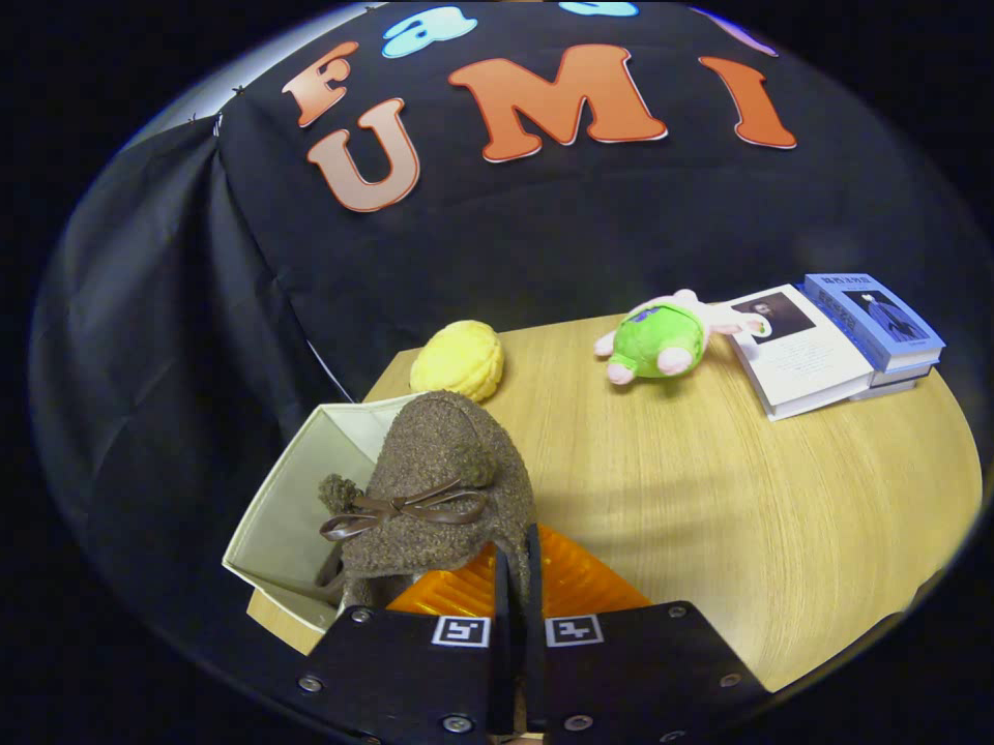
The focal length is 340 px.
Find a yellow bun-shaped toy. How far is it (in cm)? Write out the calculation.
Pixel: (459, 359)
Opposite edges: (420, 352), (505, 366)
Span in pixels = √((505 - 420)² + (366 - 352)²) = 86 px
Actual span ≈ 13.6 cm
Depth = focal length · actual span / span in pixels = 340 · 13.6 / 86 = 53.8 cm
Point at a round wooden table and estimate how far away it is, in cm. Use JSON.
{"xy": [759, 517], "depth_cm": 25.8}
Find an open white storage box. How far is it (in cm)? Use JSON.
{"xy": [288, 507], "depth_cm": 28.4}
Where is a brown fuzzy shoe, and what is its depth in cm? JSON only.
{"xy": [438, 486], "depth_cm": 12.9}
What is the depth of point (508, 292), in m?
0.727
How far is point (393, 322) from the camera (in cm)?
86.4
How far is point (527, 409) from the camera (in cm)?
49.8
